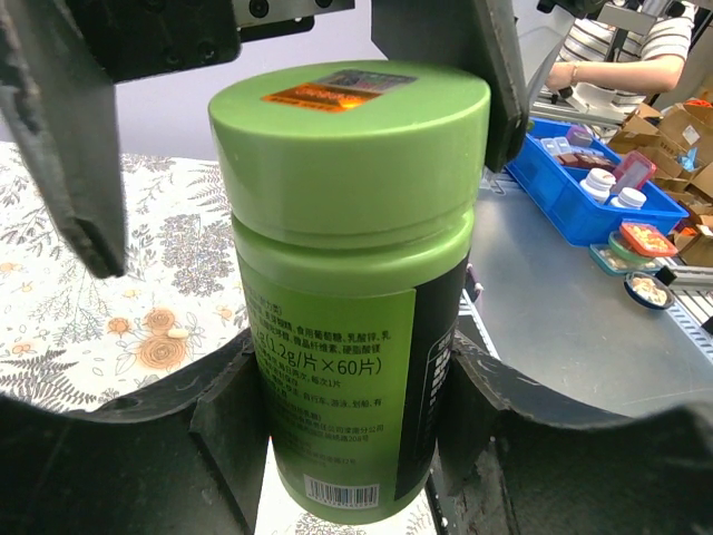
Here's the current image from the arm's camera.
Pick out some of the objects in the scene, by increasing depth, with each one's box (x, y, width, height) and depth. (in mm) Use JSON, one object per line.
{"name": "clear food container", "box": [621, 222, 56, 35], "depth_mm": 671}
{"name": "clear food container", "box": [589, 244, 71, 32], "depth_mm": 695}
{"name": "blue plastic bin", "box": [507, 119, 180, 127], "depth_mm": 758}
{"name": "pink plastic container", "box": [612, 152, 44, 42], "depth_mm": 806}
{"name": "cardboard box", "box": [665, 192, 34, 18], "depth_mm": 2762}
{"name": "cardboard box", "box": [653, 176, 37, 18], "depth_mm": 2821}
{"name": "cardboard box", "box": [658, 104, 55, 61], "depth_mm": 2857}
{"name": "cardboard box", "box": [647, 133, 40, 26], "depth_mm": 2970}

